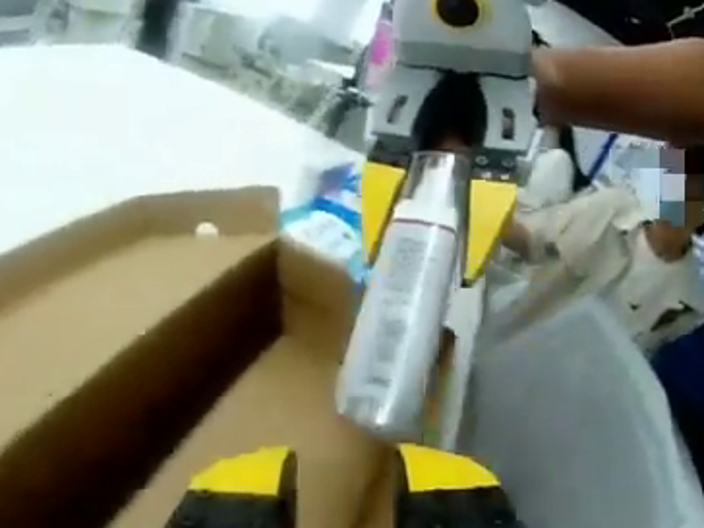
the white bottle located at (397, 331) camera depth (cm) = 13.4
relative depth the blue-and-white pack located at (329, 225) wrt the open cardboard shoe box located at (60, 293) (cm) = 24.0
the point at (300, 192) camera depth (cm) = 60.5
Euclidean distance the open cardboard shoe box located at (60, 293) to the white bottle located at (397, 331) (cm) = 24.6
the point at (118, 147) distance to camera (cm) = 48.8
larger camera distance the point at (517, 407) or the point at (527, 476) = point at (517, 407)
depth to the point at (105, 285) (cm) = 24.4
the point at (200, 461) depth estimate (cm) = 22.1
